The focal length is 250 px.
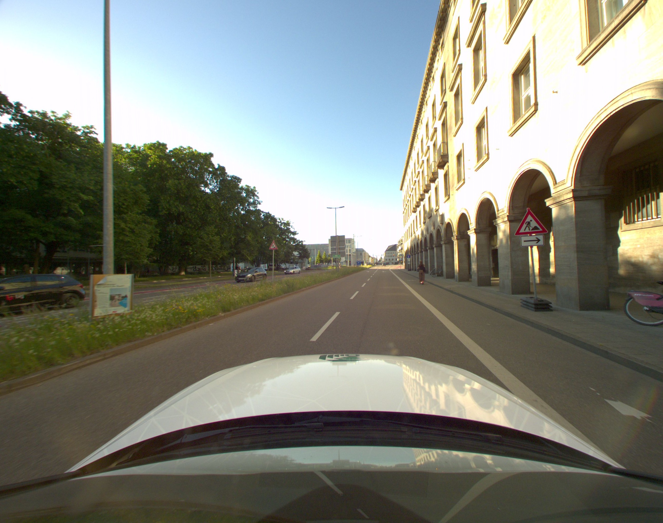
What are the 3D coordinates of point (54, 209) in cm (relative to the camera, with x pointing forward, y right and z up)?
(1957, -2224, 394)

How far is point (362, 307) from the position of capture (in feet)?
27.9

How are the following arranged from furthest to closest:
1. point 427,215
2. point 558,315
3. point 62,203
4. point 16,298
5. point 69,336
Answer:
point 427,215 > point 62,203 > point 16,298 > point 558,315 > point 69,336

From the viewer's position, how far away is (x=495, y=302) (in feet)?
28.5

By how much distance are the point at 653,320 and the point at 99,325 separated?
10.7 m

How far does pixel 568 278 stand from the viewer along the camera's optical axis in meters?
7.19

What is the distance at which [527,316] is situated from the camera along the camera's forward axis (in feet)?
21.1

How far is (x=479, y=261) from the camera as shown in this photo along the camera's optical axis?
14.1 m

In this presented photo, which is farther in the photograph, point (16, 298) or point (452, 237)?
point (452, 237)

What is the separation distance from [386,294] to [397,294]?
1.65 ft

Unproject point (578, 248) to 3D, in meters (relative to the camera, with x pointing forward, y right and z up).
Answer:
(6.90, 6.74, 0.31)

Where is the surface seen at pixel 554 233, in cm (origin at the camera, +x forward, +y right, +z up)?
(749, 660, 80)

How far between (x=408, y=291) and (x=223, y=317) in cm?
974

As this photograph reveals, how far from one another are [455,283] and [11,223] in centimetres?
2928

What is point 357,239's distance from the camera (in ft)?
209

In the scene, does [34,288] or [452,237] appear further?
[452,237]

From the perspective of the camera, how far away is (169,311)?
20.3ft

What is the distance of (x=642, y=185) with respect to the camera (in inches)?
329

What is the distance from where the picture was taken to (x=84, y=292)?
35.0ft

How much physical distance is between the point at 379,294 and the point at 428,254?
62.9 feet

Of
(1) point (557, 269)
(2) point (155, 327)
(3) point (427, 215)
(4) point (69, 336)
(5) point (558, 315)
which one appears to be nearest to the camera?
(4) point (69, 336)

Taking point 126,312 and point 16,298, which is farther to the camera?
point 16,298

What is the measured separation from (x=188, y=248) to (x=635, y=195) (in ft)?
127
